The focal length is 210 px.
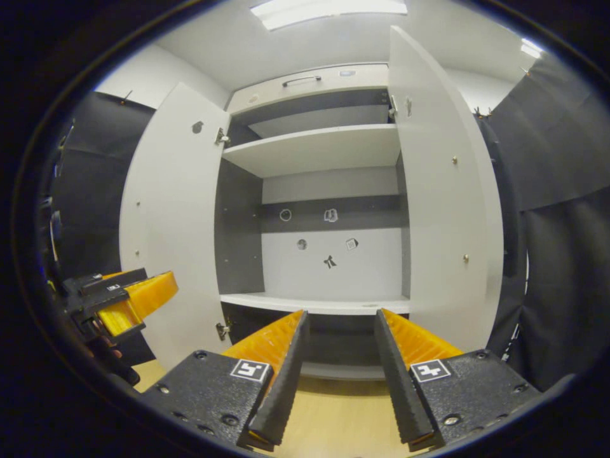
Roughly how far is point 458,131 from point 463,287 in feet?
0.54

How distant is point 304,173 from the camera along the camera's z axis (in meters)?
0.75

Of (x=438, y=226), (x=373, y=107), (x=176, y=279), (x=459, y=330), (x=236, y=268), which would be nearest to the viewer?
(x=459, y=330)

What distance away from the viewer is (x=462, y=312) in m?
0.13

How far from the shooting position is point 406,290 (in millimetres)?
540

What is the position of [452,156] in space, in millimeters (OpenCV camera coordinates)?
(139, -83, 149)

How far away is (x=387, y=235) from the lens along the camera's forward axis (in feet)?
2.14

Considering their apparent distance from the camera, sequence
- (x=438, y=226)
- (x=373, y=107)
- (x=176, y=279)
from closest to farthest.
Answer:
(x=438, y=226), (x=176, y=279), (x=373, y=107)

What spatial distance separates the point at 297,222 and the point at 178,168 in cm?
47.9

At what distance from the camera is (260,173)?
0.75m

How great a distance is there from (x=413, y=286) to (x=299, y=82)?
2.268ft

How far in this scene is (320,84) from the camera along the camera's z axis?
0.45m

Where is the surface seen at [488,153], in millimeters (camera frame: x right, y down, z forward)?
(140, -71, 101)

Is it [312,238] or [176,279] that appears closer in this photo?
[176,279]

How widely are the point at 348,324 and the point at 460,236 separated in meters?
0.64

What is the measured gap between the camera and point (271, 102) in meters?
0.49

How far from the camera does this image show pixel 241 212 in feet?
2.25

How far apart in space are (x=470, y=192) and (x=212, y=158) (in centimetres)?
60.0

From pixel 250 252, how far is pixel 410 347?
701 millimetres

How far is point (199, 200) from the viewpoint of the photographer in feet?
1.61

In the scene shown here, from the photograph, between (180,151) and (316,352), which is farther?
(316,352)

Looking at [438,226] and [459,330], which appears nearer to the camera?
[459,330]

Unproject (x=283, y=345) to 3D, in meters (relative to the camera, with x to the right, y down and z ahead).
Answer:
(-0.015, 0.074, 0.098)
